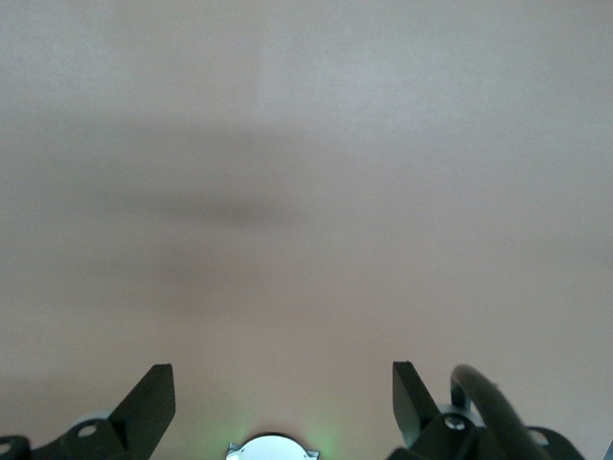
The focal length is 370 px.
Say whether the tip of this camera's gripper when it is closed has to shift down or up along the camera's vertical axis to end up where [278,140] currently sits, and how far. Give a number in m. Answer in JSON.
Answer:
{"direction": "up", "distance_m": 0.198}

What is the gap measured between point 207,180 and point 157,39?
0.208 metres

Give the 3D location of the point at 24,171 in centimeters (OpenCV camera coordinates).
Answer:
(-44.1, -9.4, 56.9)

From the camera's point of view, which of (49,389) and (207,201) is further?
(49,389)

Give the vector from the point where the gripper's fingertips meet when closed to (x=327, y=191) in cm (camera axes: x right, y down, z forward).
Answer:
(3.9, -12.3, 42.2)

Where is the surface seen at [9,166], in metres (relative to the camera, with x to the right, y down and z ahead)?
(-0.462, -0.101, 0.566)

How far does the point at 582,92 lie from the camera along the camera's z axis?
0.538m

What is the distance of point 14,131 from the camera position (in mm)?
552

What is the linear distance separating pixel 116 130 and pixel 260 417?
57.8 centimetres

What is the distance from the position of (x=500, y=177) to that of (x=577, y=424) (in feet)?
1.772

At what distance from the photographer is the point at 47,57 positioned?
1.722ft

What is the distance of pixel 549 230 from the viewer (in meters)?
0.605

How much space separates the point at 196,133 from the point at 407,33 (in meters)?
0.336

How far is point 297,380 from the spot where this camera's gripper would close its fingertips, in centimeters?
57.9

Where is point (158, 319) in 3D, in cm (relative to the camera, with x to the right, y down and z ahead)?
(-26.7, 15.6, 65.5)

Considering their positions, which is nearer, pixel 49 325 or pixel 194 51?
pixel 194 51

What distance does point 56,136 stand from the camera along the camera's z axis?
1.823 ft

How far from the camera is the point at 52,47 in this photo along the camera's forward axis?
521mm

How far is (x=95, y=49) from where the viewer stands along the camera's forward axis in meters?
0.522

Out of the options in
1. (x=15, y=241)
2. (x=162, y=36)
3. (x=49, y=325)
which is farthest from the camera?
(x=49, y=325)

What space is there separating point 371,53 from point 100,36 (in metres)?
0.383

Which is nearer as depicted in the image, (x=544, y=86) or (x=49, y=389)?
(x=544, y=86)

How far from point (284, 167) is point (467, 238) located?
1.053 feet

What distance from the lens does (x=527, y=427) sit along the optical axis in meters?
0.097

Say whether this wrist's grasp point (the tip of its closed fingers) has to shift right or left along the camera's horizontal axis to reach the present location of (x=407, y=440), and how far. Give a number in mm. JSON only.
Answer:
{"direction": "right", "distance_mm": 46}

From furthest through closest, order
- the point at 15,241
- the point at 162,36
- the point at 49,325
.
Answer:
1. the point at 49,325
2. the point at 15,241
3. the point at 162,36

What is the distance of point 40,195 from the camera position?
58.1cm
